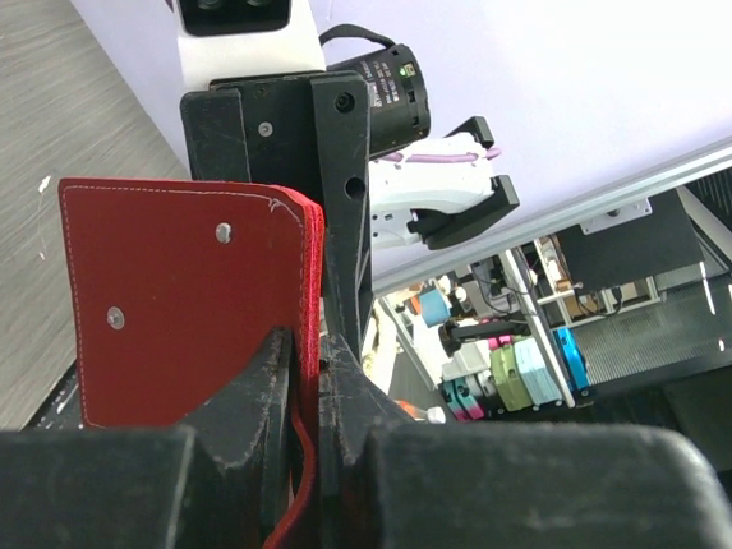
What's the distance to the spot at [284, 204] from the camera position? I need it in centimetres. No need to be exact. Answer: roughly 13 centimetres
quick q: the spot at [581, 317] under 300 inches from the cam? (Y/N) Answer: Y
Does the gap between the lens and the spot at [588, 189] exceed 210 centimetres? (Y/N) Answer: N
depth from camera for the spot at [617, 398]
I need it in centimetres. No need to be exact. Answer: roughly 502 centimetres
